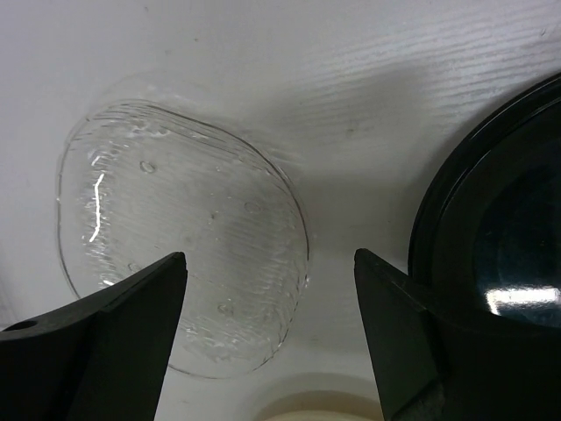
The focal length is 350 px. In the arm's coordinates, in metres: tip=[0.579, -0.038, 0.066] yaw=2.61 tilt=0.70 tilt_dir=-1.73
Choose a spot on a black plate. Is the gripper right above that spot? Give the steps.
Black plate: pixel (486, 245)
Going straight down, the gripper lands at: (289, 237)
Offset right in the image ≈ 0.087 m
Offset up in the image ≈ 0.006 m (as if seen from straight overhead; perspective puts the point's pixel below the landing spot)
Image right, in the arm's axes = (cos(yaw), sin(yaw)) = (cos(2.61), sin(2.61)) = (-0.862, 0.507)
Image up, in the arm's axes = (-sin(yaw), cos(yaw)) = (-0.507, -0.862)
Move = offset right × image right + offset up × image up = 0.087 × (-0.862, 0.507) + 0.006 × (-0.507, -0.862) = (-0.078, 0.039) m
Goal = tip + move = (0.579, -0.038) + (-0.078, 0.039) = (0.501, 0.001) m
Length of the move = √((-0.078)² + 0.039²) = 0.087 m
Lined up (within 0.02 m)? 0.087 ≥ 0.02, so no
